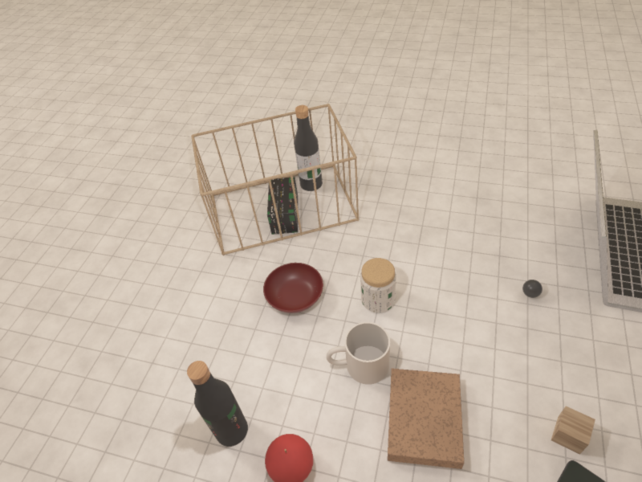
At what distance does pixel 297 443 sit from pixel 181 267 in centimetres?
53.0

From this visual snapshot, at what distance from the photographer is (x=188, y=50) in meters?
1.87

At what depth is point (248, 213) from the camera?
1258 mm

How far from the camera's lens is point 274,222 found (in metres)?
1.17

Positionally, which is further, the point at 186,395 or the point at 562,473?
the point at 186,395

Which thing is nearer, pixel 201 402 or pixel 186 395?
pixel 201 402

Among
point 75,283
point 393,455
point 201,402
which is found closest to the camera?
point 201,402

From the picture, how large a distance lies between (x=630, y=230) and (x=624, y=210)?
0.208 feet

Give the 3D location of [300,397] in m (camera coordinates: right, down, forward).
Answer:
(-0.038, 0.291, 0.922)

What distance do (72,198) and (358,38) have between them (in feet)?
3.72

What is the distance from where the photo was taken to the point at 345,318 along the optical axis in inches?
40.45

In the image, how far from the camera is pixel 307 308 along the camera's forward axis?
1015 millimetres

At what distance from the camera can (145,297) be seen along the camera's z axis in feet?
3.63

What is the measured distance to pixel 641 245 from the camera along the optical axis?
1073 millimetres

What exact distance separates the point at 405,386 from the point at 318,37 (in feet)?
4.65

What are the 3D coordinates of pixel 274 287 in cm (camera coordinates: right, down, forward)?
(-10.3, 10.3, 108.0)

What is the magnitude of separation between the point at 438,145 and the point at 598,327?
25.01 inches

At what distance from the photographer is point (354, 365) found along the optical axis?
2.926 ft

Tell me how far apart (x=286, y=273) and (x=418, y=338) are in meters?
0.32

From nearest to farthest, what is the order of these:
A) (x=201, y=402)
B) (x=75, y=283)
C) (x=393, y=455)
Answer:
(x=201, y=402) < (x=393, y=455) < (x=75, y=283)

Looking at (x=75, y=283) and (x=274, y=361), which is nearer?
(x=274, y=361)

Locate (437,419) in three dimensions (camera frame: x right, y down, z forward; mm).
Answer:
(199, 304, 841)

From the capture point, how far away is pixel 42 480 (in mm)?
860
